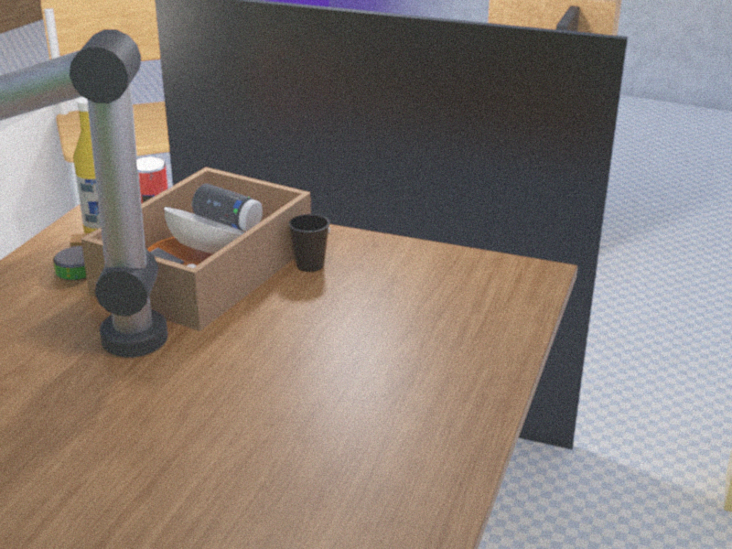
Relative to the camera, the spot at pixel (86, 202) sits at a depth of 2.04 m.
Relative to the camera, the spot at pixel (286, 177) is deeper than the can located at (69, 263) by 0.60 m.
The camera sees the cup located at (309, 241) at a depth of 1.95 m.
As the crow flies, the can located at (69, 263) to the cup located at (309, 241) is 0.46 m.
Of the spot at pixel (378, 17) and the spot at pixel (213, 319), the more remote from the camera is the spot at pixel (378, 17).
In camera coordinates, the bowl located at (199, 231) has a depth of 1.86 m.
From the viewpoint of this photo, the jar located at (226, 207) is 1.94 m away.
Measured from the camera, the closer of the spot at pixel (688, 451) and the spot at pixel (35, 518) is the spot at pixel (35, 518).
